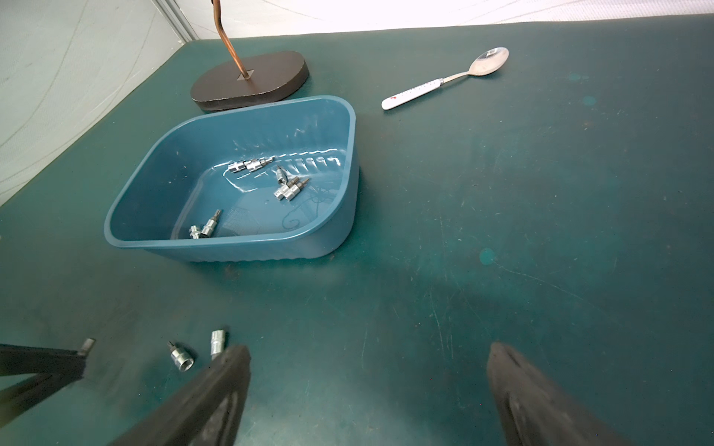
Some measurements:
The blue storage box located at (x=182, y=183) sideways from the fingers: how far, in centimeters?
Approximately 23.6 centimeters left.
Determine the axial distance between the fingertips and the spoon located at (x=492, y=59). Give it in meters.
About 0.350 meters, forward only.
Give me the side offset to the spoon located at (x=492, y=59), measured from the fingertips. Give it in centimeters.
Just about 17.7 centimeters right.
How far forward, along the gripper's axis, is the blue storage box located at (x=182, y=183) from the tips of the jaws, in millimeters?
242 millimeters ahead.
